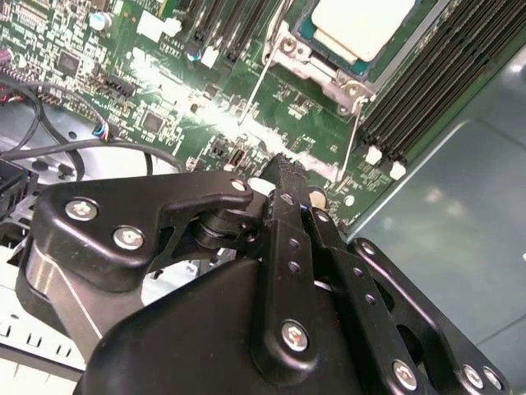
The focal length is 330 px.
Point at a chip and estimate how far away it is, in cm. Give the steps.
Location: (68, 63)
Edge pixels: (64, 75), (71, 54)
Size in the image = √((71 - 64)² + (75 - 54)²) = 22 px
True size ≈ 1.3 cm
Distance = focal length · true size / size in the image = 330 · 1.3 / 22 = 19.5 cm
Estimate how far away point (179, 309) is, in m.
0.06
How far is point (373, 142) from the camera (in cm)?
20.6
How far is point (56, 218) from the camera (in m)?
0.06
